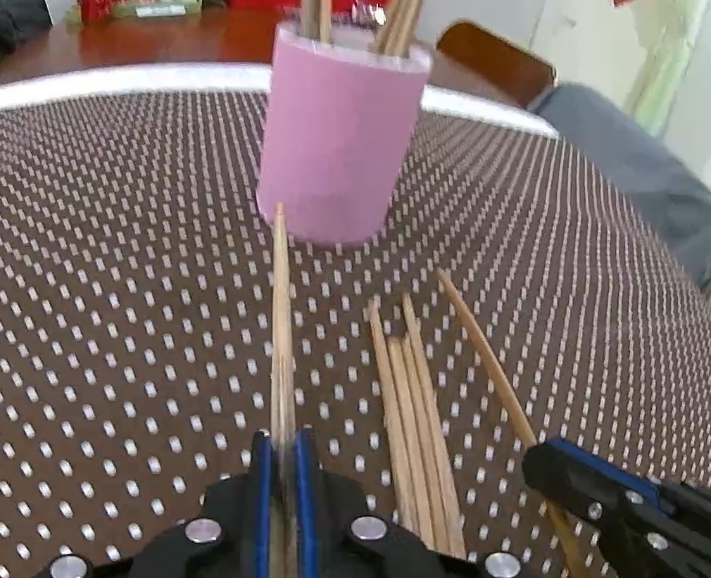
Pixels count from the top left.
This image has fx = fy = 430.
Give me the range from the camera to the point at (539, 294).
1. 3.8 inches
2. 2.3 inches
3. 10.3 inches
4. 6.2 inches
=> 3
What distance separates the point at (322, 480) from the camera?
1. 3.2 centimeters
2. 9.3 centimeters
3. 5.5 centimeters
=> 2
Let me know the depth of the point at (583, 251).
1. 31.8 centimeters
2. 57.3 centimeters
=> 1
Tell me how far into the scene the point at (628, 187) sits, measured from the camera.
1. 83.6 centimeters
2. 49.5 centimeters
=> 2
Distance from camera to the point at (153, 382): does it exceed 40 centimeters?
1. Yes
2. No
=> 2
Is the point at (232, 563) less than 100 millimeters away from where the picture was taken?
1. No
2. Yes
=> 2
